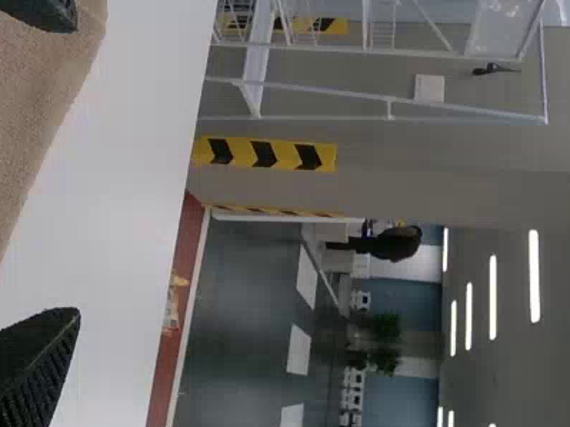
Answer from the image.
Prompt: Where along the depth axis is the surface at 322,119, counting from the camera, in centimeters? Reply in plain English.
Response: The surface at 322,119 has a depth from the camera of 224.1 cm.

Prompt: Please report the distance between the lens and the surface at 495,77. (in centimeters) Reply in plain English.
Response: The surface at 495,77 appears at a camera distance of 226.4 cm.

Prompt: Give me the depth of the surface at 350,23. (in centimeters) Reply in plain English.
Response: The estimated depth of the surface at 350,23 from the camera is 245.0 cm.

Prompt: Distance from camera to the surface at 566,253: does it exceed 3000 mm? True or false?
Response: true

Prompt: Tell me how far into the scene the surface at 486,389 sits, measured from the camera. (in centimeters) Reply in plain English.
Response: The surface at 486,389 appears at a camera distance of 825.4 cm.

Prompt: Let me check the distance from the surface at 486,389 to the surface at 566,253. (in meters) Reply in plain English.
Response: The estimated distance from the surface at 566,253 to the surface at 486,389 is 3.703 m.

